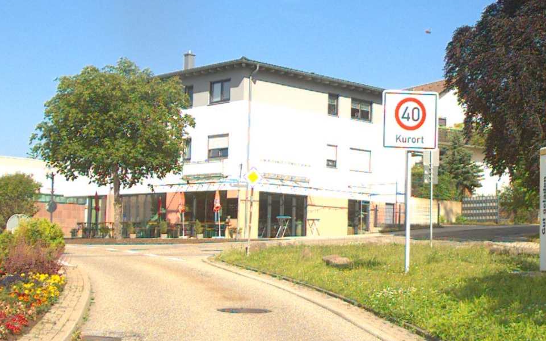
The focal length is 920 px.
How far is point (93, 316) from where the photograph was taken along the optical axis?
501 inches

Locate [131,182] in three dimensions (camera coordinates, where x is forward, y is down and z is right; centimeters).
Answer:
(4629, 60, -705)

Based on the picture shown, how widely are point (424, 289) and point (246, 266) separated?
35.1 ft

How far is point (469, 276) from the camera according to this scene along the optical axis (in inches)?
535

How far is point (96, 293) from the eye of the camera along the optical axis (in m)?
16.2

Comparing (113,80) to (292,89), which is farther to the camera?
(292,89)

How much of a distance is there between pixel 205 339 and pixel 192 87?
42.0 m

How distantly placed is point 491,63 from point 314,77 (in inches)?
668

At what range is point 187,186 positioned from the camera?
169 ft

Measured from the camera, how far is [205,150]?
166ft

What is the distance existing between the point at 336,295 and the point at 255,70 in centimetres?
3410

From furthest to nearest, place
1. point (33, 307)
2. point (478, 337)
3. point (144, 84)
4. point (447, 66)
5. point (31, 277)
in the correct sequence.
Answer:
point (144, 84) > point (447, 66) > point (31, 277) > point (33, 307) > point (478, 337)

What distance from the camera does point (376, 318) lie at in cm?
1235

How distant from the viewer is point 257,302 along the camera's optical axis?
1483 cm

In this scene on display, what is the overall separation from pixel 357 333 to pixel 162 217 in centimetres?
4032

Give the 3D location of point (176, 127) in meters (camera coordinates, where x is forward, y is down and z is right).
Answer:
(45.96, -2.02, -4.77)

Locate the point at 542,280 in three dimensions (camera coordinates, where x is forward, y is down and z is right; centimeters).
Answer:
(1203, 139, 359)

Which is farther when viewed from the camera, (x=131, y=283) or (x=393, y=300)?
(x=131, y=283)

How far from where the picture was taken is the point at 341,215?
2086 inches

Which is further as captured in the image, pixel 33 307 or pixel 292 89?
pixel 292 89

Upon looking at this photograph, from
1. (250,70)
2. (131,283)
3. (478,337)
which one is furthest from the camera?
(250,70)

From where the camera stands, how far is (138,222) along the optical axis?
47.3m

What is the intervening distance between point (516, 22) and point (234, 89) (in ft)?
60.0
